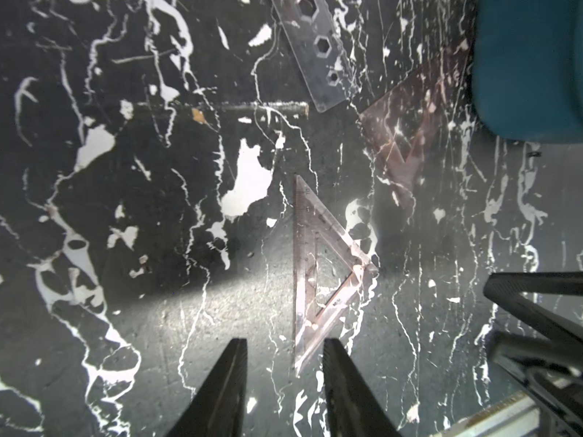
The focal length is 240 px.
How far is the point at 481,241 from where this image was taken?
206 millimetres

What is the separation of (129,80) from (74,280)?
94 millimetres

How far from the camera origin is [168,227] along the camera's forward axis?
0.127 metres

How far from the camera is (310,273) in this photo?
157 mm

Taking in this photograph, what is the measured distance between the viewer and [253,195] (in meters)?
0.139

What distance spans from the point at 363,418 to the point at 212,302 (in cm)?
10.3

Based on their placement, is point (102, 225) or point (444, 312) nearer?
point (102, 225)

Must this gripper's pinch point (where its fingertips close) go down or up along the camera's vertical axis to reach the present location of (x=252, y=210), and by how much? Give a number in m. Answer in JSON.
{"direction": "up", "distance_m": 0.053}

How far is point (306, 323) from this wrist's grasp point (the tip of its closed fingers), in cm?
6.7

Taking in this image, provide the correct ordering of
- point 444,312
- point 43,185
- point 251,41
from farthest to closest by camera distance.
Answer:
point 444,312
point 251,41
point 43,185

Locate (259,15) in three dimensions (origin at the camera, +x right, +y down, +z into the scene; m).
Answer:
(-0.017, -0.101, 0.128)

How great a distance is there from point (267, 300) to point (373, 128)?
12.2 cm

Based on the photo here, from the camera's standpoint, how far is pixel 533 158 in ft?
0.702

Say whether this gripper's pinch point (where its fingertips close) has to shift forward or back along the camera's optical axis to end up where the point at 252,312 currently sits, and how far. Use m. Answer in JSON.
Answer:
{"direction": "forward", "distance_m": 0.052}

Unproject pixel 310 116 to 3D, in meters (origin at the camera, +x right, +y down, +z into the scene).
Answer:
(0.011, -0.057, 0.144)

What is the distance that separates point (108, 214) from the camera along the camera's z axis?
11.7 cm

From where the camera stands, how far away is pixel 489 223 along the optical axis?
0.206m

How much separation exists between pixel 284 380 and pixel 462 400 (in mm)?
179

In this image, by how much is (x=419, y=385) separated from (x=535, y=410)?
0.173 metres

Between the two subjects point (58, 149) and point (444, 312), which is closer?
point (58, 149)

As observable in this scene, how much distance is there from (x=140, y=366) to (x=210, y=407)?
0.322 feet

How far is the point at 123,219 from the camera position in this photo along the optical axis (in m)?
0.120

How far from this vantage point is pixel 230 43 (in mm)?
125

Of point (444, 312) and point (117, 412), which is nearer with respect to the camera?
point (117, 412)

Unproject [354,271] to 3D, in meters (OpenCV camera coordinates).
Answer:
(0.043, 0.034, 0.168)

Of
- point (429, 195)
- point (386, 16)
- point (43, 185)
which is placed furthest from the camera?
point (429, 195)

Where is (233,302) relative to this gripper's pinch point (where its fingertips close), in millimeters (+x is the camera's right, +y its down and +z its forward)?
(-33, -2, 48)
